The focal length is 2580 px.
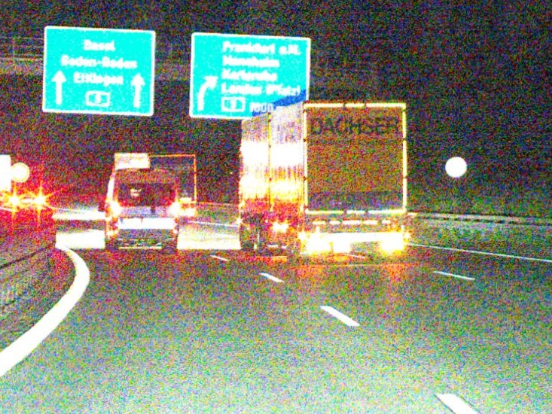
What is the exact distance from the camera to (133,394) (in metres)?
20.9

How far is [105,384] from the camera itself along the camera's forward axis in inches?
873

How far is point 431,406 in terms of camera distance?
1922 cm

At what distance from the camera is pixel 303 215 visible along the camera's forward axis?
71.1m

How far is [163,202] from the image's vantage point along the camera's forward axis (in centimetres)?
7603

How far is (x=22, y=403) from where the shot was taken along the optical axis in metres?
20.0

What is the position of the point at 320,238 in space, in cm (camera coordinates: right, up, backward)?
(106, -77, -6197)

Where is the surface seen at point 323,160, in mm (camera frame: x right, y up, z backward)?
(1131, 1096, -61716)

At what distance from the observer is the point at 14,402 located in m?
20.0

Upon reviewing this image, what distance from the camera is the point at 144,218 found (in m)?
75.8

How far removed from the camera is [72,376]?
23.2 metres

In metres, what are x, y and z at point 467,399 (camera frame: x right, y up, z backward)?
(1.49, -1.49, -20.06)
